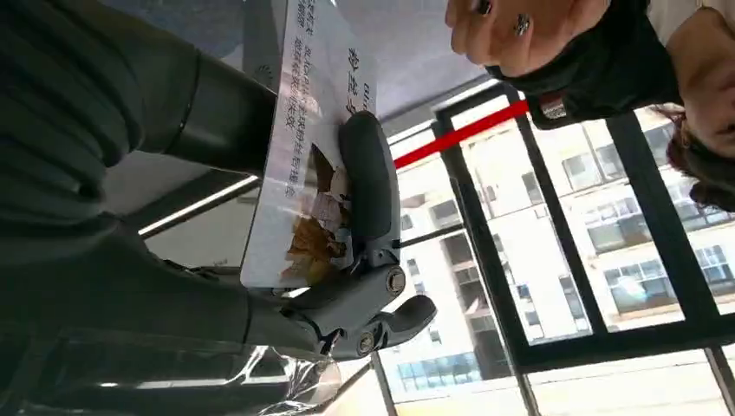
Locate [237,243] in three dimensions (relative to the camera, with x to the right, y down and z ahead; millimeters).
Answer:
(-1171, 299, 3365)

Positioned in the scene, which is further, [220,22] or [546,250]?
[546,250]

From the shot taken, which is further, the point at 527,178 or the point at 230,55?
the point at 527,178

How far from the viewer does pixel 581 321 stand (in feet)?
10.175

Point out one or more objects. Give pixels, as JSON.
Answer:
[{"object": "card", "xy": [308, 165]}]

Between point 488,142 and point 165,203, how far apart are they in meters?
3.133

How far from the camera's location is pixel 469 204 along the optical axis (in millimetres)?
3544

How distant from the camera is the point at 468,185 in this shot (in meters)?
3.558

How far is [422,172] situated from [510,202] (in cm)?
93.3

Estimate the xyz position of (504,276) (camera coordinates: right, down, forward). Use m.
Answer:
(1.234, 0.599, 3.381)

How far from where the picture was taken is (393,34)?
2.142 m

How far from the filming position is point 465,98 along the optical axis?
3559 millimetres

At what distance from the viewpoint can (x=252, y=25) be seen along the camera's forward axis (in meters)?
1.332

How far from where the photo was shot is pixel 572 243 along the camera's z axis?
3168mm

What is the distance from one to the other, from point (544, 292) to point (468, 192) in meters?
1.101

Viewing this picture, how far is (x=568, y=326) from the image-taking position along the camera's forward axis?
10.299 ft

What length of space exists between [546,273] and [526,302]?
1.005ft
